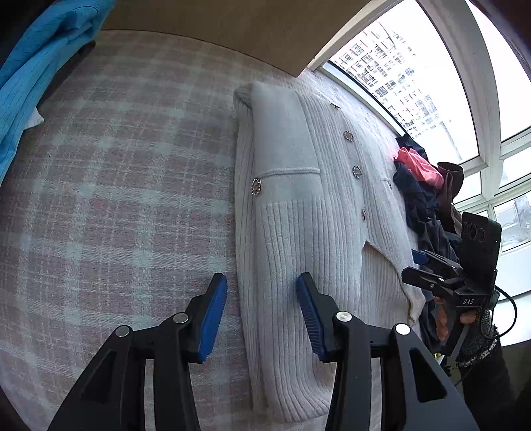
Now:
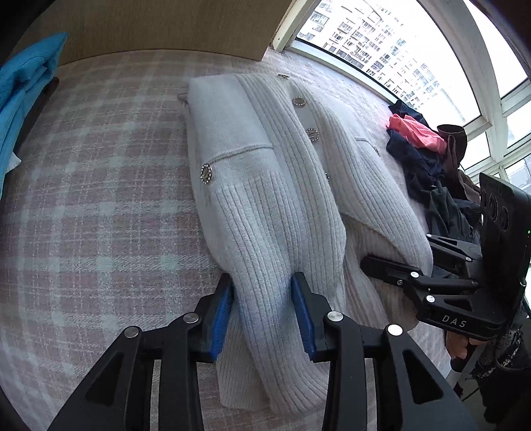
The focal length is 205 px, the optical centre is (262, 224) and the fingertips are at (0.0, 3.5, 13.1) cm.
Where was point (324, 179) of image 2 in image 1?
[358, 213]
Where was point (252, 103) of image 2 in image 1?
[308, 127]
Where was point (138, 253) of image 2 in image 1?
[184, 251]
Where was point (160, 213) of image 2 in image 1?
[211, 212]
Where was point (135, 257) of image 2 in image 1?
[181, 254]
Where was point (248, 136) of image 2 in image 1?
[301, 158]
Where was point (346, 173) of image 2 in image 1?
[377, 210]
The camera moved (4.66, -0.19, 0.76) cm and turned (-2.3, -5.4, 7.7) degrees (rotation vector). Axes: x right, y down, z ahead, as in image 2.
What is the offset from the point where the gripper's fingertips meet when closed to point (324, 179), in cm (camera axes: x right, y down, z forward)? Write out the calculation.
In image 1: (358, 213)
Lens distortion: too large to triangulate
Depth by eye ≈ 12.6 cm
Right of the camera ≈ 4.0 cm
Down from the camera ≈ -2.9 cm
From the fingertips = (right, down, depth) − fingertips = (4.0, -2.9, 12.6) − (0.0, 3.5, 13.1) = (4.0, -6.4, -0.5) cm
Would the fingertips close on that exact spot? no
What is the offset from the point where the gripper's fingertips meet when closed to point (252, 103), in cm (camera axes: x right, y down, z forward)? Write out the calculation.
In image 1: (308, 127)
Lens distortion: too large to triangulate
Depth by eye ≈ 13.5 cm
Right of the camera ≈ -0.8 cm
Down from the camera ≈ -9.2 cm
From the fingertips = (right, down, depth) − fingertips = (-0.8, -9.2, 13.5) − (0.0, 3.5, 13.1) = (-0.8, -12.7, 0.4) cm
Would the fingertips close on that exact spot? no
